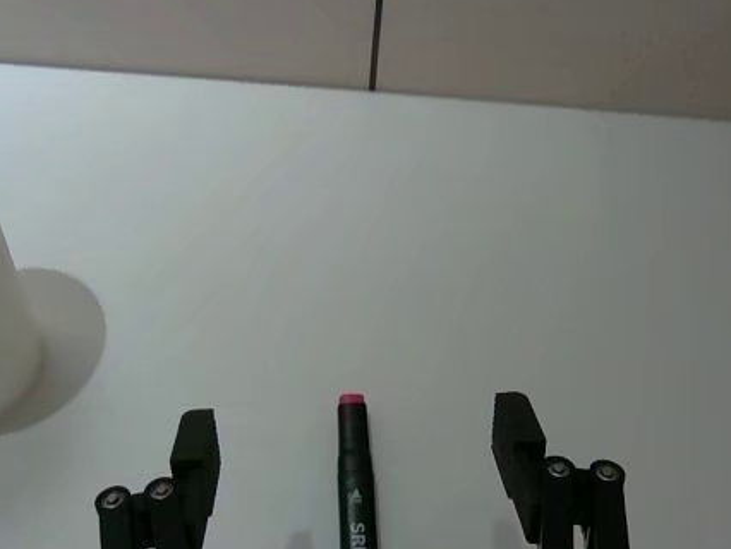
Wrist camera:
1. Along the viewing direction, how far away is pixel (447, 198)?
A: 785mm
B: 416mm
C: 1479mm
B
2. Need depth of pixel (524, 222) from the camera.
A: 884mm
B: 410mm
B
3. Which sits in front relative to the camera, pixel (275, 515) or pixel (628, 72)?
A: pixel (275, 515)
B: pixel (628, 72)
A
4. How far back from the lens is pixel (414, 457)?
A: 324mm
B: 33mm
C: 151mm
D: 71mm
A
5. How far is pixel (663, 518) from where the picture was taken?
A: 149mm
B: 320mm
B
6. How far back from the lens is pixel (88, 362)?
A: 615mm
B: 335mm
B
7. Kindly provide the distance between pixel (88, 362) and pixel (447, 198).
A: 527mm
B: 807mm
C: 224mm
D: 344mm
C
